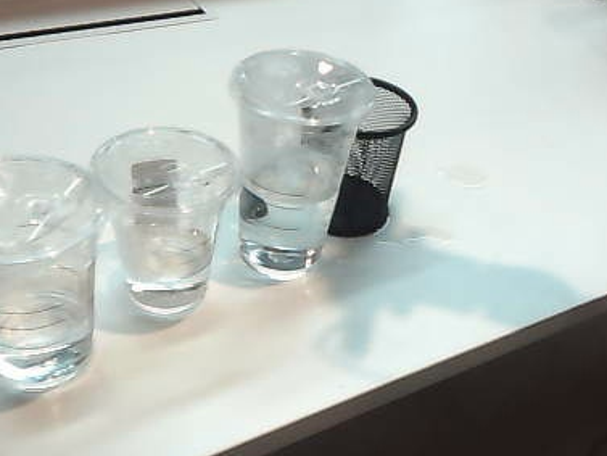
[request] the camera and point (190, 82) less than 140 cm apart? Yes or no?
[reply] Yes
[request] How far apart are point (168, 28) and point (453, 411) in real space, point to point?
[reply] 921 mm
